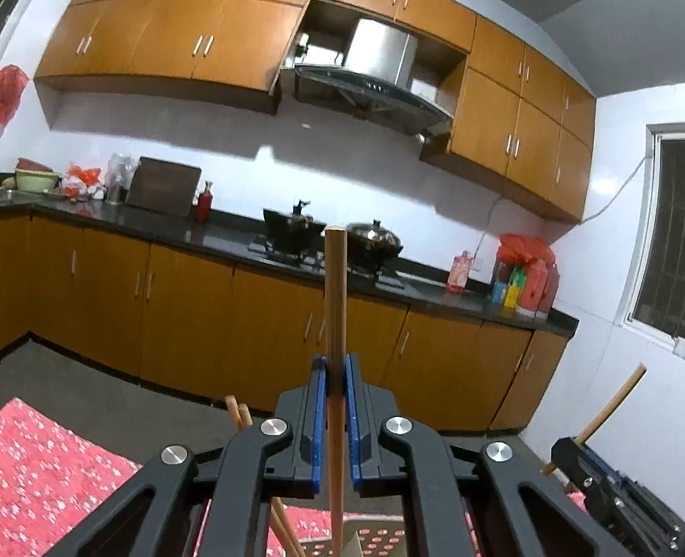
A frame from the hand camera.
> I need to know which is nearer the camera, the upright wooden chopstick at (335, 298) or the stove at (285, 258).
the upright wooden chopstick
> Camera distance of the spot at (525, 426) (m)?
1.73m
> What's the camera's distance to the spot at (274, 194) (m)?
1.73m
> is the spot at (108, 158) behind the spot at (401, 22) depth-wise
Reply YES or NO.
YES
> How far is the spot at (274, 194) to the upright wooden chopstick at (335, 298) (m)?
1.74m
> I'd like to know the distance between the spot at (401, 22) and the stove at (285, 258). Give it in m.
1.37m
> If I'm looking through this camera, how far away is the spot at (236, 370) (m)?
1.32m
